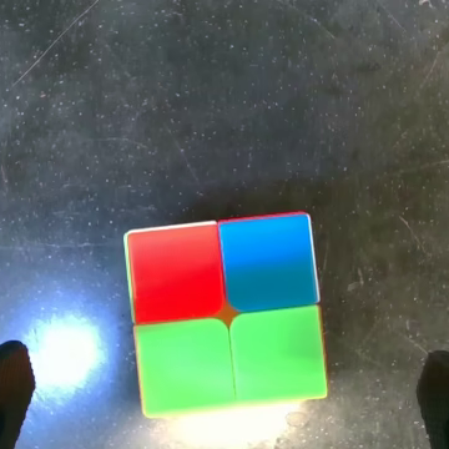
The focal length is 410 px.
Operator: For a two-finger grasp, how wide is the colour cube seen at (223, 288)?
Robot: about 4.9 cm
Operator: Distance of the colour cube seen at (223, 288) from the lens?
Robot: about 10.9 cm
